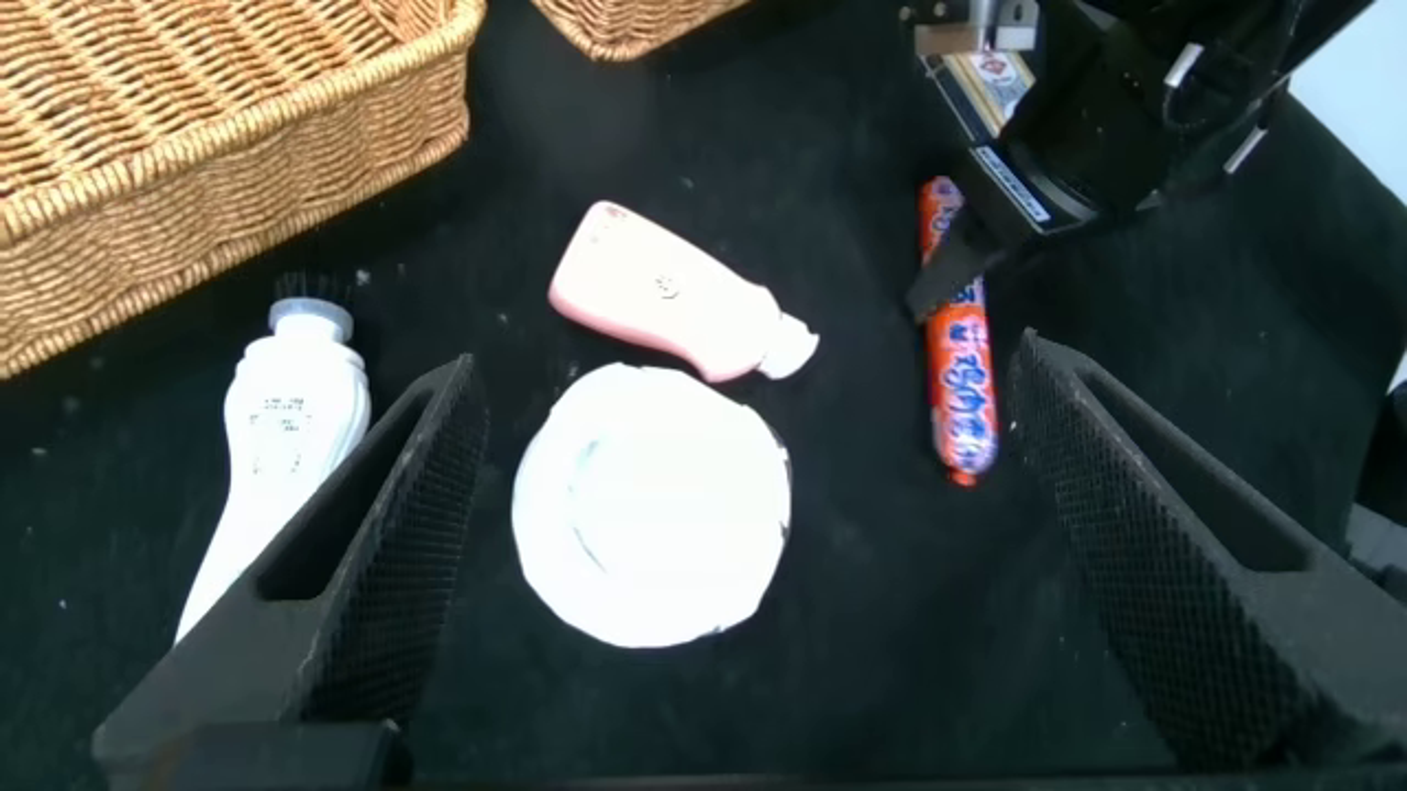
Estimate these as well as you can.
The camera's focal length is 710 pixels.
the lid est. width: 97 mm
the lid z-depth: 253 mm
